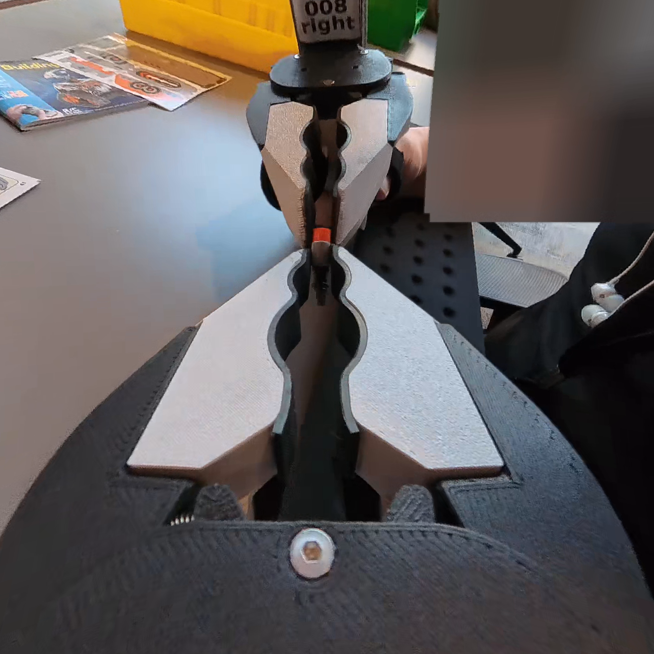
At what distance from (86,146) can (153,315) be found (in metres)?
0.196

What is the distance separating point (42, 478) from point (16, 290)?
20.3 cm

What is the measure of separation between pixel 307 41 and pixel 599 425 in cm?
28.0

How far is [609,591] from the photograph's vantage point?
5.4cm

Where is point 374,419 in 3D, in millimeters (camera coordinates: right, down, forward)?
(9, 17, 75)

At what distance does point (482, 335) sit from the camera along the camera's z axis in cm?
24.9

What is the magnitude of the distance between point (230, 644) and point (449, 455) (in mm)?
41

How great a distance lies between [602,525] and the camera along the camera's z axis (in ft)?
0.198

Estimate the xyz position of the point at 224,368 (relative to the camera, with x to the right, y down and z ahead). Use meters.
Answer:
(-0.022, 0.008, 0.085)

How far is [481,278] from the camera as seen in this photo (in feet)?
1.558

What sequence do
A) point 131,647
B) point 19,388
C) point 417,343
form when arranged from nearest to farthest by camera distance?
1. point 131,647
2. point 417,343
3. point 19,388

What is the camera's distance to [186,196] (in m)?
0.297

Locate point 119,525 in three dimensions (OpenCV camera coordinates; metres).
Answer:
(-0.031, 0.029, 0.060)

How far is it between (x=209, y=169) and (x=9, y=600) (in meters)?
0.332

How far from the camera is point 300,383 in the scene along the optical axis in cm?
22.1

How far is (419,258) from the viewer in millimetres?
280

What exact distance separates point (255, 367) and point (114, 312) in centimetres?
17.4

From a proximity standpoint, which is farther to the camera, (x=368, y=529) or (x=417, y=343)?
(x=417, y=343)

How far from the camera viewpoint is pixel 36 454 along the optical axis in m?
0.172

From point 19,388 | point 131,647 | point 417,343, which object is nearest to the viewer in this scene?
point 131,647

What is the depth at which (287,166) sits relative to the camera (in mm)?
169

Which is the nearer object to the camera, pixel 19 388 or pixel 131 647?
pixel 131 647

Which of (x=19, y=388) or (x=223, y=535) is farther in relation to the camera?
(x=19, y=388)
